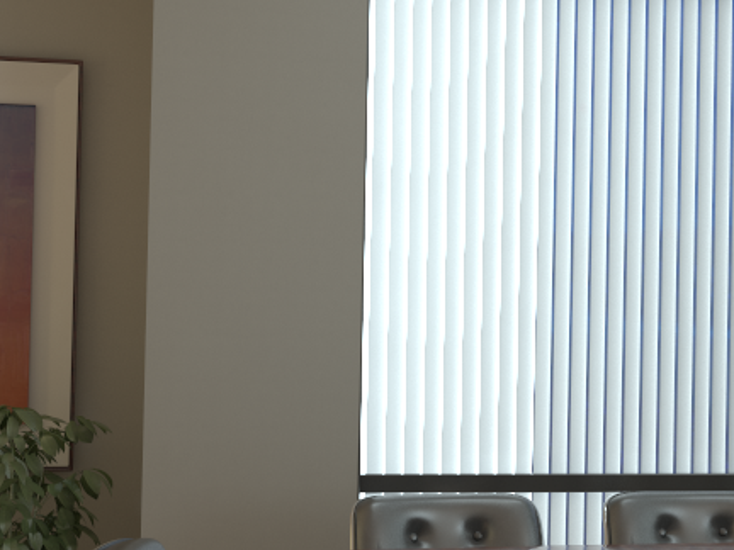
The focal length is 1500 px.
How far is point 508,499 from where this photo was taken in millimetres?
5025

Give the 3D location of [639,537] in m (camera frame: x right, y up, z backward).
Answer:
(0.93, -0.89, -5.03)

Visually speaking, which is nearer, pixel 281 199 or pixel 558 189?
pixel 281 199

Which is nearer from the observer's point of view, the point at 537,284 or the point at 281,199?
the point at 281,199

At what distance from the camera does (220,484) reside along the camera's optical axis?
5.68m

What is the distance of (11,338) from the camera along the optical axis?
256 inches

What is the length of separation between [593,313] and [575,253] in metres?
0.28

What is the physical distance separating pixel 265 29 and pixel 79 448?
2040 millimetres

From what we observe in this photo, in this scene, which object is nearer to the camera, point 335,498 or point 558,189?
point 335,498

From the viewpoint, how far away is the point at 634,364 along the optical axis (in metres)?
6.60

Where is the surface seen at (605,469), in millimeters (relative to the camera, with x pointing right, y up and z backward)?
(1056, -863, -6563)

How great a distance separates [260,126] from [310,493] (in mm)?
1395

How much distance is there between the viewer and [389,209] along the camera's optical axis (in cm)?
657

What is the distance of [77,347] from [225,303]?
1.14 metres

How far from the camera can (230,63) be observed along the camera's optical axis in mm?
5720

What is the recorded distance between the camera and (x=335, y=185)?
5.74 m

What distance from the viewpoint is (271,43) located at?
5.73m

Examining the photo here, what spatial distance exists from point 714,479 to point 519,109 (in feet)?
6.10

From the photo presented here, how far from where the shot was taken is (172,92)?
224 inches

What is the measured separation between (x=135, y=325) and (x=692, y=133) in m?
2.60

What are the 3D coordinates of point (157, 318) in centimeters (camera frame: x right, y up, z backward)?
(-77, -16, -567)
